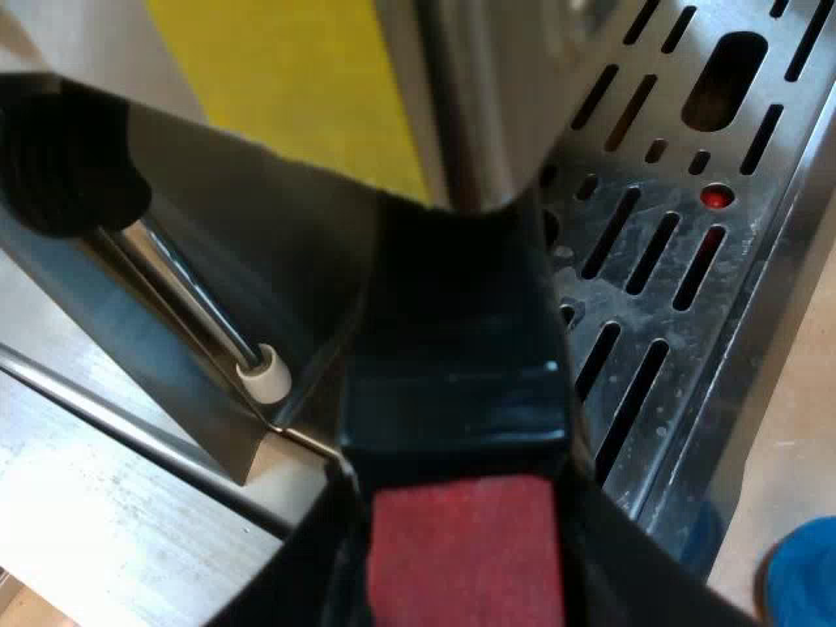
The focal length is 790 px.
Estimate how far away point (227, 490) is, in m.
0.25
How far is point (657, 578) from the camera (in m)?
0.08
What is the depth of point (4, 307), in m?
0.31
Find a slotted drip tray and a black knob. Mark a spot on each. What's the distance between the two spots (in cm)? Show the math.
Slotted drip tray: pixel (653, 301), depth: about 25.6 cm
Black knob: pixel (65, 157), depth: about 14.8 cm
Difference in the image plane: about 14.2 cm
Depth difference = 25.6 - 14.8 = 10.8 cm
Total distance = sqrt(difference in the image plane^2 + depth difference^2) = sqrt(14.2^2 + 10.8^2) = 17.8 cm
